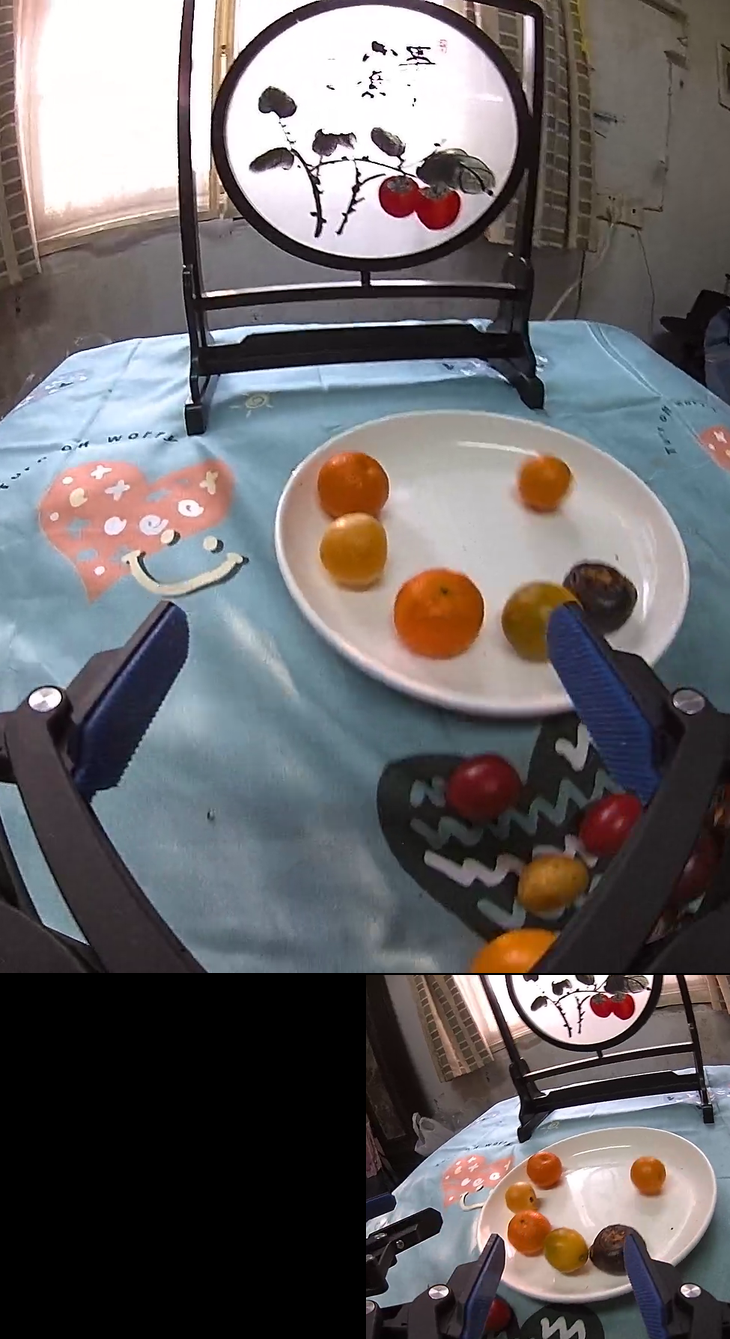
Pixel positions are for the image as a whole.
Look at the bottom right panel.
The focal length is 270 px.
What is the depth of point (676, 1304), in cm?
7.1
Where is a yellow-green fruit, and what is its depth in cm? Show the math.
Pixel: (565, 1250)
Opposite edges: (554, 1229), (577, 1271)
Size in pixels = √((577 - 554)² + (1271 - 1229)²) = 48 px
Real size ≈ 4.0 cm
Depth = focal length × real size / size in pixels = 270 × 4.0 / 48 = 22.5 cm
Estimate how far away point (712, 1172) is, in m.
0.23
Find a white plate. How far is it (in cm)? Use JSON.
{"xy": [692, 1192], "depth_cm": 25.1}
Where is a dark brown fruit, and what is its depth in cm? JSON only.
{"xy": [611, 1249], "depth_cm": 20.6}
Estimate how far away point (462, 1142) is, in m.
0.60
